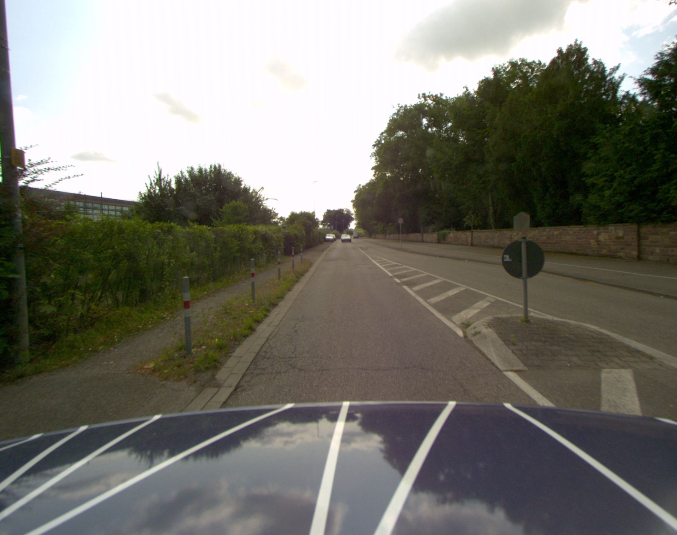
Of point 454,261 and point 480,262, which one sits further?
point 454,261

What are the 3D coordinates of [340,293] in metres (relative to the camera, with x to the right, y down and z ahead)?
(0.05, 0.71, 8.92)

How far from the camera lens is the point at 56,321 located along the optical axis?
431 centimetres

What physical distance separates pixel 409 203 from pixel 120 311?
147 ft

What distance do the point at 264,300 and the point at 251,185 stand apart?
949 inches

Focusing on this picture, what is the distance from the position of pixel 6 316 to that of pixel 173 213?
62.3ft

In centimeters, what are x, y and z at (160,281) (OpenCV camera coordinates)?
(-403, 29, 725)

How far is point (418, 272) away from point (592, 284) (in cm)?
530

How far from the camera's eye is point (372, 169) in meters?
70.5

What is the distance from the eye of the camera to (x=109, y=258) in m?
5.26

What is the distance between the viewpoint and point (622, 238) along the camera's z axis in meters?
13.7

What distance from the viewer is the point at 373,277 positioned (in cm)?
1105

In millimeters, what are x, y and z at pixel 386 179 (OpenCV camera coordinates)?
(9863, -17907, 62592)

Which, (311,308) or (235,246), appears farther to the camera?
(235,246)

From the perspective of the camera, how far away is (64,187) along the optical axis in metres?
3.79

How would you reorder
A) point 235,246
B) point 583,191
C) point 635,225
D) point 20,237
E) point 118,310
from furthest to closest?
point 583,191 → point 635,225 → point 235,246 → point 118,310 → point 20,237

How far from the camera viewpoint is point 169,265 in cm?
709

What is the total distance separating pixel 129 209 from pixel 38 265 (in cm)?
3563

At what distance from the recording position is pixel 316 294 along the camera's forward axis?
8.90 meters

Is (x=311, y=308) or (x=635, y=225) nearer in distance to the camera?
(x=311, y=308)

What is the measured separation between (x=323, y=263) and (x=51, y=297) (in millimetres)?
13636

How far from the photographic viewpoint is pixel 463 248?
26674mm

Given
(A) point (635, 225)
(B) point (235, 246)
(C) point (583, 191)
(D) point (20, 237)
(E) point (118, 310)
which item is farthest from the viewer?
(C) point (583, 191)
